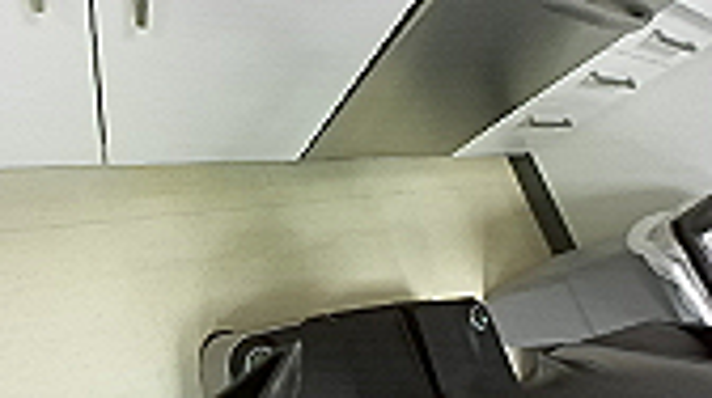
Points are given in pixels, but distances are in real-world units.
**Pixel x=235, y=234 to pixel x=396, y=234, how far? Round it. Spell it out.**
Fifty-three centimetres

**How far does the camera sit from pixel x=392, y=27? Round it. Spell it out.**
Seventy centimetres

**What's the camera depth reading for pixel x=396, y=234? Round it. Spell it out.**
One hundred twenty-nine centimetres

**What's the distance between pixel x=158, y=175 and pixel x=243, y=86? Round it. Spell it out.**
Forty-one centimetres

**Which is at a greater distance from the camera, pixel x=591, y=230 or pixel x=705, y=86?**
Pixel x=591, y=230

